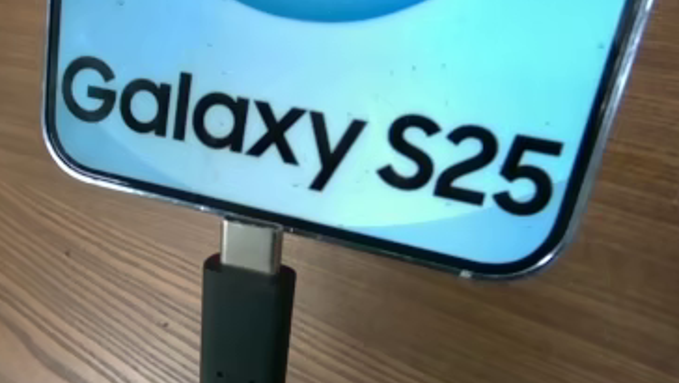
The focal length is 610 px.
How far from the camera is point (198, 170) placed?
0.250 ft

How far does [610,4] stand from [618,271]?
0.266 metres

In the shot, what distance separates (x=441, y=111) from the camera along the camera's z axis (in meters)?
0.070

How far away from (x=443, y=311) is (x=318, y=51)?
0.911ft

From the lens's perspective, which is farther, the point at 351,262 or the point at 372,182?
the point at 351,262

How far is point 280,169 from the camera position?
0.074 metres

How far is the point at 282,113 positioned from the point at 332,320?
0.290 meters

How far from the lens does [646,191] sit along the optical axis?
307mm

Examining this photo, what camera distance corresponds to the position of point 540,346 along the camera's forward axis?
1.030ft

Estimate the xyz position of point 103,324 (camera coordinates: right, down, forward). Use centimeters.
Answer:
(-16.8, 9.5, 41.0)

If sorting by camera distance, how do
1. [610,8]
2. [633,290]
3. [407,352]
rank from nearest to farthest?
[610,8] < [633,290] < [407,352]

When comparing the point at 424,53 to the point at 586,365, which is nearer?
the point at 424,53

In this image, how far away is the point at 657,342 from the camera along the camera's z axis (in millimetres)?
298

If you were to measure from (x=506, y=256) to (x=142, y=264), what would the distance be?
1.205ft

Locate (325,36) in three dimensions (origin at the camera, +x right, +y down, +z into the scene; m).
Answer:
(-0.002, -0.018, 0.071)

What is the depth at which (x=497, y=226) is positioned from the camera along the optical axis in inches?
2.83

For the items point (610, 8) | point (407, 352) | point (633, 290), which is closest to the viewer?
point (610, 8)

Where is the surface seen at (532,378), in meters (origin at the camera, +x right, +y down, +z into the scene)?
(0.093, 0.092, 0.313)

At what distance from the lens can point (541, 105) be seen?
6.9cm

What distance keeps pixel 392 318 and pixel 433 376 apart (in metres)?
0.036

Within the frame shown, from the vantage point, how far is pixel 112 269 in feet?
1.348

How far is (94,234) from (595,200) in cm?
31.9

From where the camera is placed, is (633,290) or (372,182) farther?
(633,290)
